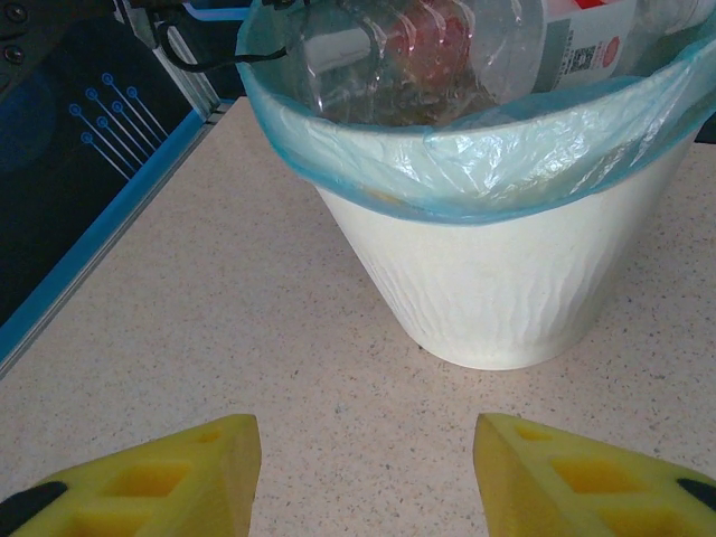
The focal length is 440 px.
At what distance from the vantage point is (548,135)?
0.15 m

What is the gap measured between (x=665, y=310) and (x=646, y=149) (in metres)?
0.29

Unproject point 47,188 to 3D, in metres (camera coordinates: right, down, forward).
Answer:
(-0.474, -0.128, 0.658)

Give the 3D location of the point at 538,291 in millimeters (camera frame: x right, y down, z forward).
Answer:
(110, 11, 269)

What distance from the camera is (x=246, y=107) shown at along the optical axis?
0.77 metres

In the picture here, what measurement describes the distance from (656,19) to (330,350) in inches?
14.64

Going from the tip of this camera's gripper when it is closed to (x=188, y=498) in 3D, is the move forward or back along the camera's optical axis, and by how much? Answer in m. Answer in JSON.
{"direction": "back", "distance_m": 0.033}

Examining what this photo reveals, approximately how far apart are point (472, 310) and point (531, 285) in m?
0.05

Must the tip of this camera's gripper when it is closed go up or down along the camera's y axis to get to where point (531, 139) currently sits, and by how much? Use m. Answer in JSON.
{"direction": "up", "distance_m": 0.082}

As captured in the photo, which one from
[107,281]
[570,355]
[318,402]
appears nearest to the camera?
[570,355]

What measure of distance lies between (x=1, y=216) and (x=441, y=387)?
0.65 meters

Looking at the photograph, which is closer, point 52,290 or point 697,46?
point 697,46

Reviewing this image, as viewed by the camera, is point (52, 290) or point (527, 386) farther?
point (52, 290)

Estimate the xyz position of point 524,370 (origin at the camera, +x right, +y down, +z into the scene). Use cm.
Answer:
(15.0, 9.0, 39.9)

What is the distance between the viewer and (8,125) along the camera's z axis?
59.9cm

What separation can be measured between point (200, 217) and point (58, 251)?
0.848 ft

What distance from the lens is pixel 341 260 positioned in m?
0.53

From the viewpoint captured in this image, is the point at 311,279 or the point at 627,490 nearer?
the point at 627,490

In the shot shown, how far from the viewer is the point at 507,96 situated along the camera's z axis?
0.719 feet

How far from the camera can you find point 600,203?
0.20 metres

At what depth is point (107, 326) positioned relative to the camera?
57.7 centimetres

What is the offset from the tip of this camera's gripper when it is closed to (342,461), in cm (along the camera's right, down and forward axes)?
(-1.7, 13.8, 30.7)

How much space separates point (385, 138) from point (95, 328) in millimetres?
561

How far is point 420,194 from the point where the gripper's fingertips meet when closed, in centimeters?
11.7

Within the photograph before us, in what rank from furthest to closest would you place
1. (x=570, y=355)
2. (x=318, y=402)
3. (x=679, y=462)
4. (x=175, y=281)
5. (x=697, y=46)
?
(x=175, y=281), (x=318, y=402), (x=570, y=355), (x=679, y=462), (x=697, y=46)

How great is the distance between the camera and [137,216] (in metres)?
0.70

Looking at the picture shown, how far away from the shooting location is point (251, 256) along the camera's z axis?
0.57 m
